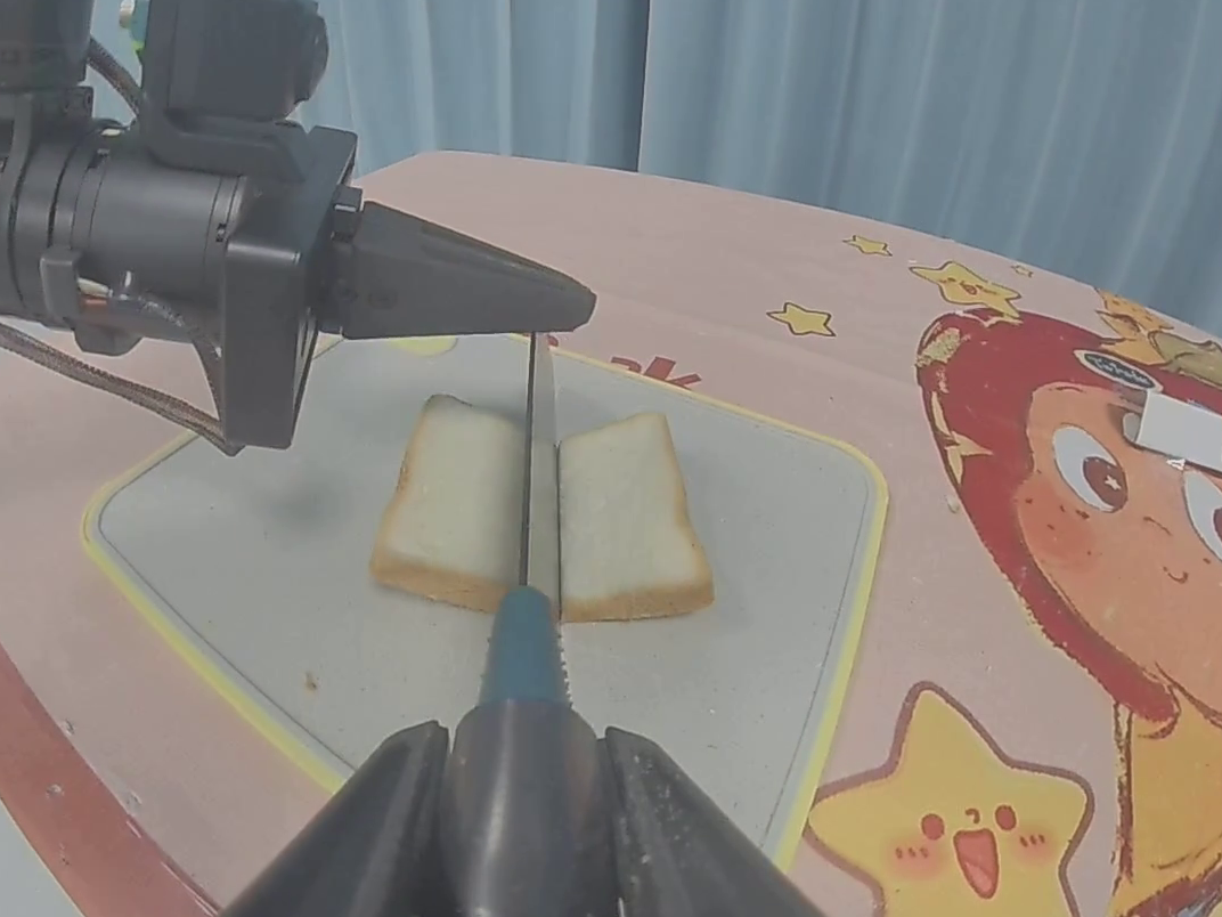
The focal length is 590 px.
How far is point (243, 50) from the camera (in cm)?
10.6
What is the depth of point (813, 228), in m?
0.426
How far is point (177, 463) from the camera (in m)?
0.220
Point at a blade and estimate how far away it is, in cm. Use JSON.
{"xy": [539, 477], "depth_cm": 19.5}
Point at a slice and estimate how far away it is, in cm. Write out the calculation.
Position in the image: (630, 556)
Edge pixels: (560, 523), (688, 511)
Size in pixels = √((688 − 560)² + (523 − 511)²) = 129 px
Actual size ≈ 4.0 cm
Depth = focal length × actual size ÷ size in pixels = 590 × 4.0 ÷ 129 = 18.3 cm
